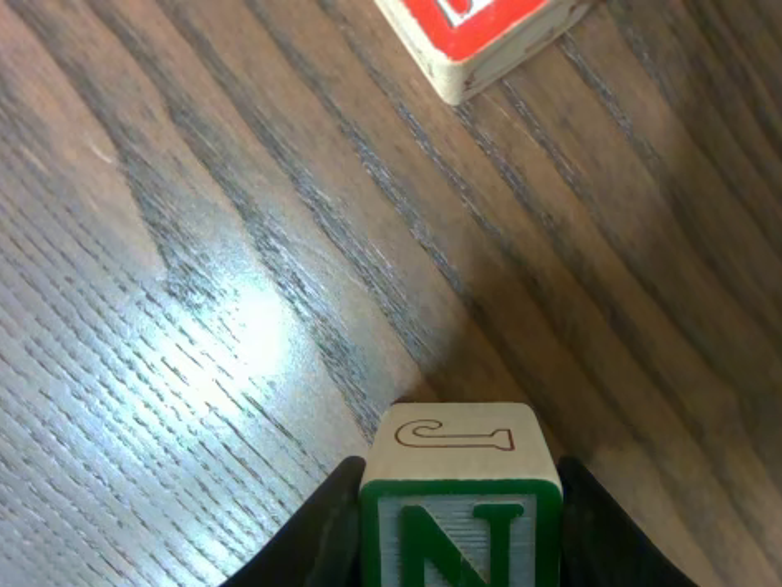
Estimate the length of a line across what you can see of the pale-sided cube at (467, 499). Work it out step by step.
Real size ≈ 2.8 cm
Endpoints: (360, 499), (560, 499)
Size in the image = 560 - 360 = 200 px
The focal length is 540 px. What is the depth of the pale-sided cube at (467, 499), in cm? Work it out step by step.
Distance from the camera = focal length * real size / size in the image = 540 * 2.8 / 200 = 7.6 cm
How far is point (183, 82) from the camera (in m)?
0.096
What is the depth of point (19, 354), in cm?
10.6
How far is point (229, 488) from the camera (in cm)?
11.0
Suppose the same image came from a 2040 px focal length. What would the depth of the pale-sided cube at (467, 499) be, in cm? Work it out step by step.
Distance from the camera = focal length * real size / size in the image = 2040 * 2.8 / 200 = 28.6 cm
